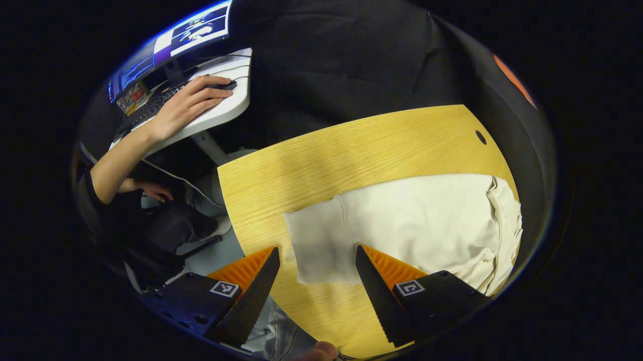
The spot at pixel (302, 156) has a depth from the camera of 18.2 cm.
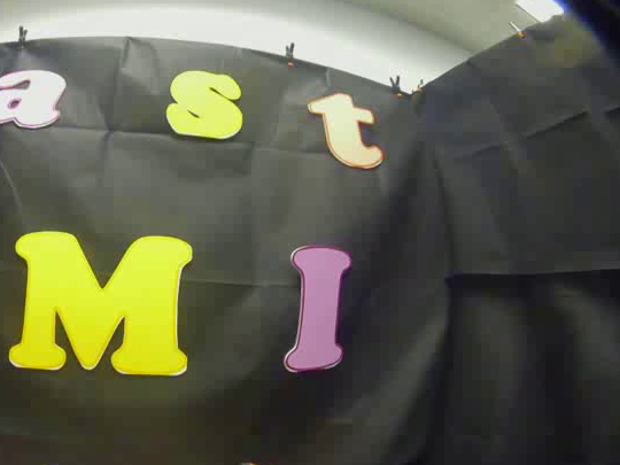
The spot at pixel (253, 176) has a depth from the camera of 87.5 cm.
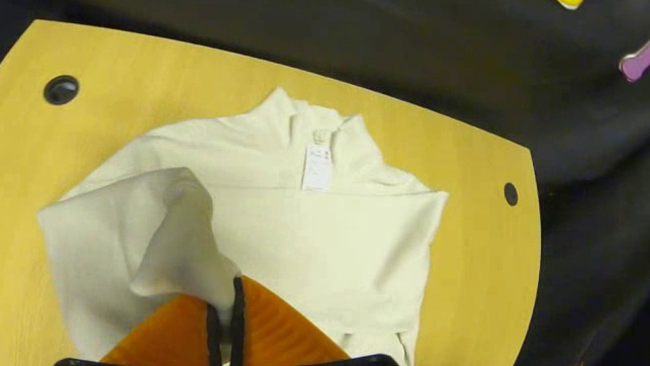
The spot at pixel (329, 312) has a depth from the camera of 34.2 cm.
